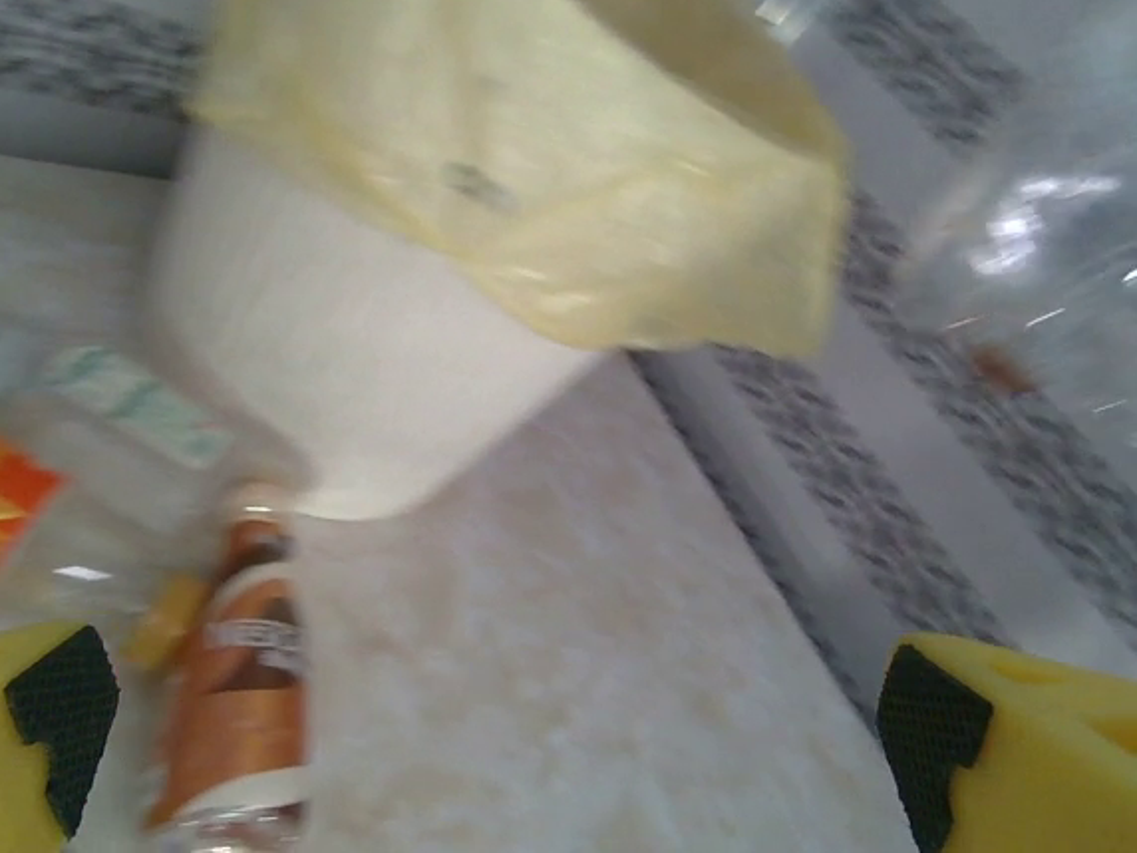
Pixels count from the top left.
1. Whats the length of the label at pixel 92,376
Answer in a sentence.
The estimate for the length of the label at pixel 92,376 is 8.3 centimeters.
2. What depth does the camera see the orange NFC bottle at? Answer in a sentence.
The distance between the lens and the orange NFC bottle is 27.9 centimeters.
